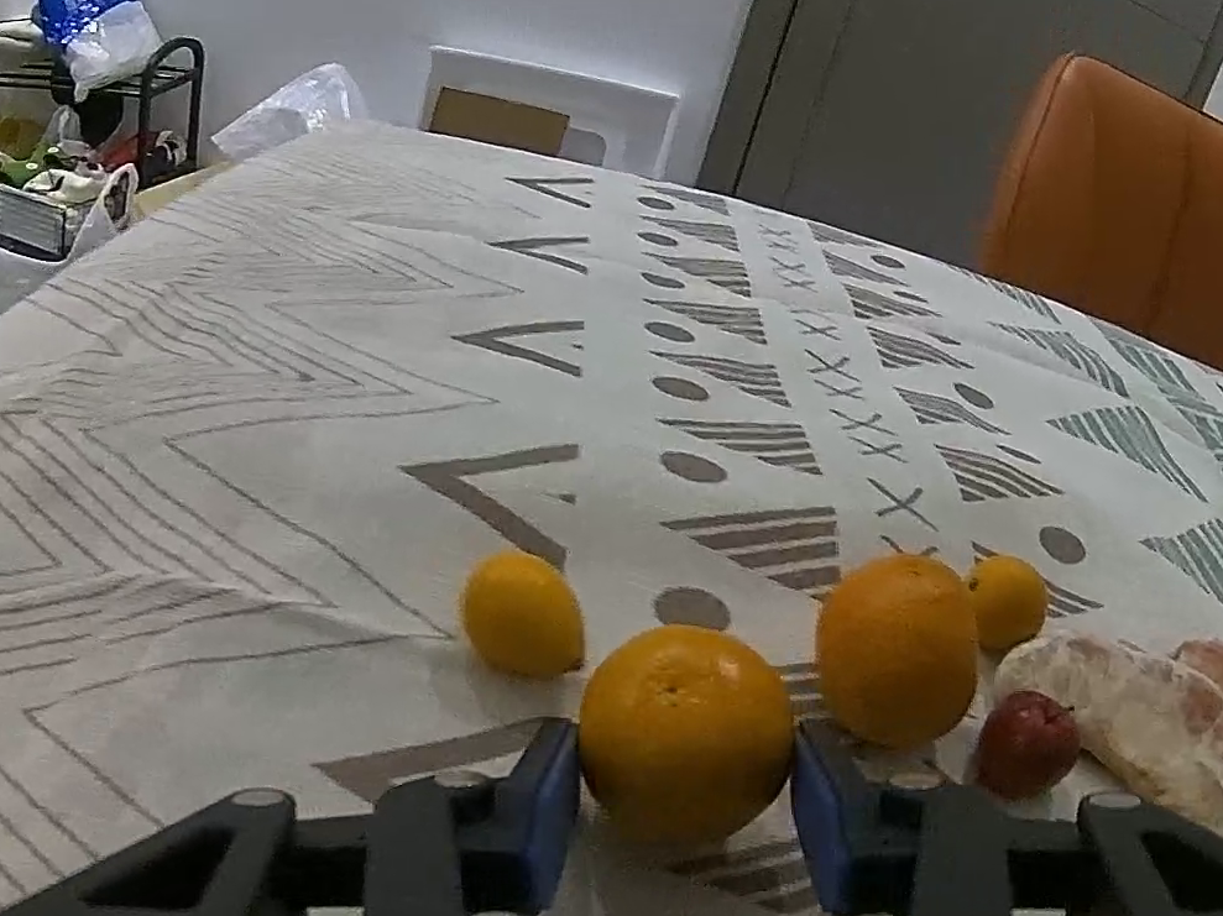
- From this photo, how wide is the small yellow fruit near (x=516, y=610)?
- 1 inch
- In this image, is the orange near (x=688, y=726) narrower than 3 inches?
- yes
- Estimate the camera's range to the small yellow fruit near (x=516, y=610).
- 7 inches
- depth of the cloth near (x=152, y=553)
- 7 inches
